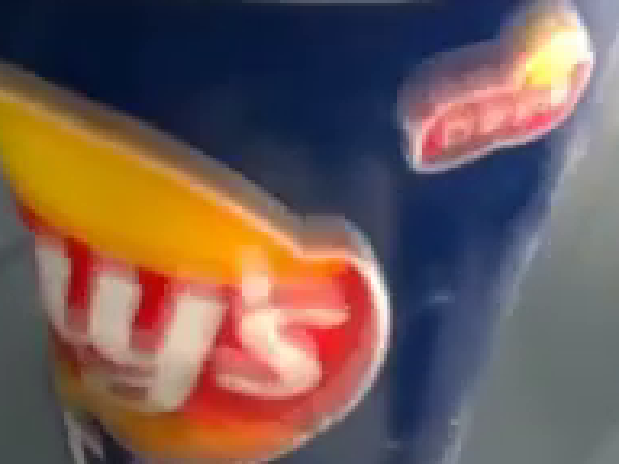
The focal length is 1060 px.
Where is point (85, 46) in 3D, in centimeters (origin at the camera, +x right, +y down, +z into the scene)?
(-1.5, -1.2, 7.0)

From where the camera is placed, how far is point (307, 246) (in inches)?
3.28

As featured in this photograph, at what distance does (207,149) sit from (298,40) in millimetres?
12

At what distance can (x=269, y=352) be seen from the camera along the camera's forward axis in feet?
0.306

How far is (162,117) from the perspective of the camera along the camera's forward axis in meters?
0.073

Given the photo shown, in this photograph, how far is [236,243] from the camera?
0.269 feet

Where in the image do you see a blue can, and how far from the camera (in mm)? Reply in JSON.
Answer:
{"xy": [224, 336], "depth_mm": 91}

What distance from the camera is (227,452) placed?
0.349ft

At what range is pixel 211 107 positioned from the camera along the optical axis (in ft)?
0.234

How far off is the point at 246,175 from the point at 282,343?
0.021 meters

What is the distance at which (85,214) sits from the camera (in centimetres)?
8.4

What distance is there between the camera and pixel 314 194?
7.9 cm

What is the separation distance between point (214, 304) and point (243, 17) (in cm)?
3.0

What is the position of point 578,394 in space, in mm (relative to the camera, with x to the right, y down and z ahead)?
(67, 42, 270)
